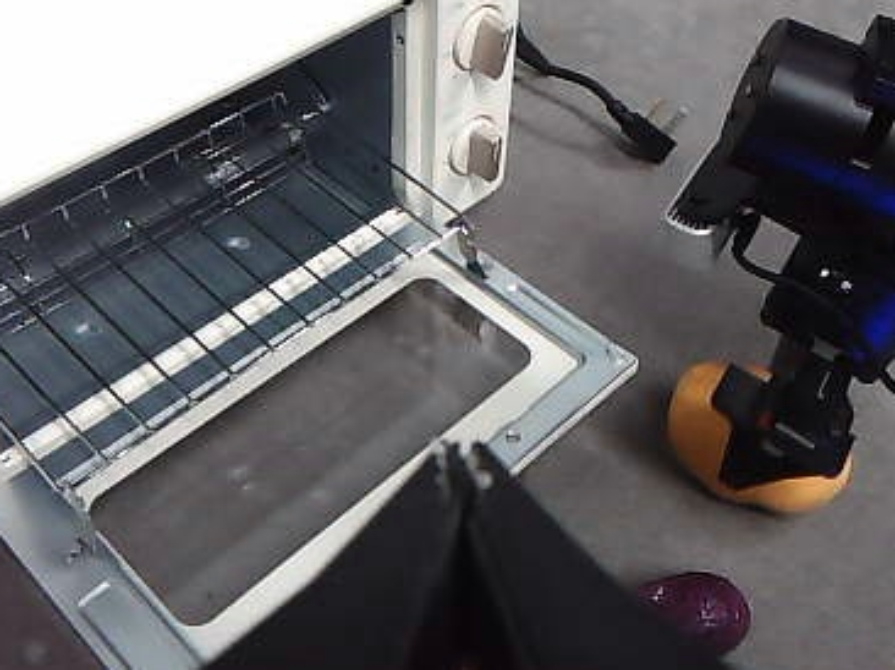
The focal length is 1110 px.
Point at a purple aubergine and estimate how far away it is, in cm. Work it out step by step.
Position in the image: (700, 602)
Endpoints: (673, 575), (740, 642)
Apparent size = sqrt((740 - 673)^2 + (642 - 575)^2) = 95 px
Real size ≈ 4.0 cm
Distance from the camera = focal length * real size / apparent size = 1110 * 4.0 / 95 = 46.7 cm
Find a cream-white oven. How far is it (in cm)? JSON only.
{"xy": [77, 265], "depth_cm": 63.8}
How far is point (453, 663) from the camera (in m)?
0.111
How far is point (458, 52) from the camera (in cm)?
58.8
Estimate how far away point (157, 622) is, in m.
0.510
